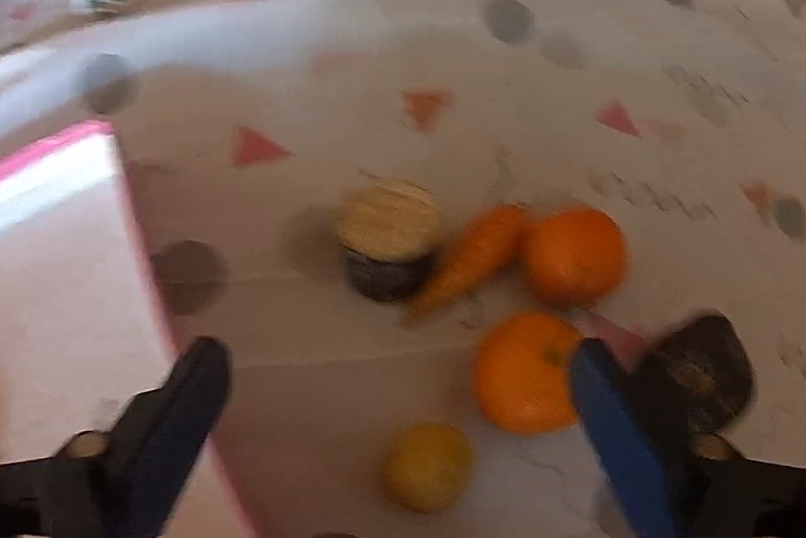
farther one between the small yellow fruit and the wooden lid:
The wooden lid
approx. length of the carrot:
2.2 inches
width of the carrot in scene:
0.8 inches
